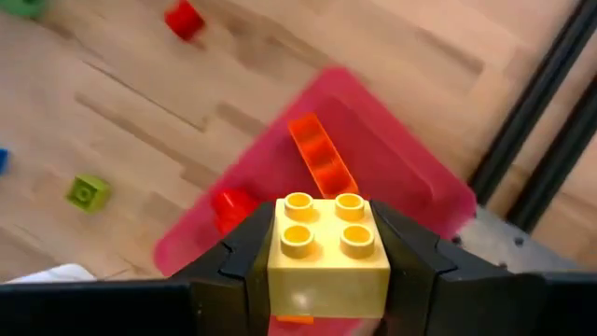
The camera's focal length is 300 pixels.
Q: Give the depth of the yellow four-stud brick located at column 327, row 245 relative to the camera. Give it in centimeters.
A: Approximately 8.5 cm.
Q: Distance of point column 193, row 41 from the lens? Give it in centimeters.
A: 33.9 cm, roughly.
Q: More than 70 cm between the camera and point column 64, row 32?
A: Nope
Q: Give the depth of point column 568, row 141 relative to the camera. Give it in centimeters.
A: About 30.4 cm from the camera.
